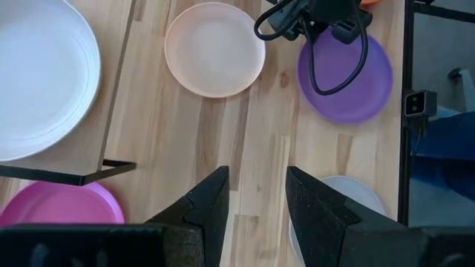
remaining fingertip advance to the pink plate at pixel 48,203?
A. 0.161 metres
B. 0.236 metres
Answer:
B. 0.236 metres
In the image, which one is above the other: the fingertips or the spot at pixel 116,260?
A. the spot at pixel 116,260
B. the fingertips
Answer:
B. the fingertips
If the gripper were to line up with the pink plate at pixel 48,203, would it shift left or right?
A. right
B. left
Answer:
B. left
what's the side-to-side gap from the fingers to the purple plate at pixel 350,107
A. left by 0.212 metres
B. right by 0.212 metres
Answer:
B. right by 0.212 metres
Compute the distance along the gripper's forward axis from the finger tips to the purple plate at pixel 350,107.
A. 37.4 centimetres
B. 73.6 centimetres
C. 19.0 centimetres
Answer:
A. 37.4 centimetres
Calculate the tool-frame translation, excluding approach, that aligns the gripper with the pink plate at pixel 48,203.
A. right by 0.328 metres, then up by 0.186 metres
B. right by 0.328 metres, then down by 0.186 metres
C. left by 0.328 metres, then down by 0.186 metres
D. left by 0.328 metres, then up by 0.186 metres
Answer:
C. left by 0.328 metres, then down by 0.186 metres
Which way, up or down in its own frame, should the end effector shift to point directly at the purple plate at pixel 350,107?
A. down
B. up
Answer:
A. down
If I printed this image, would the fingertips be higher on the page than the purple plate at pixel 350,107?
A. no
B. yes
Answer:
A. no
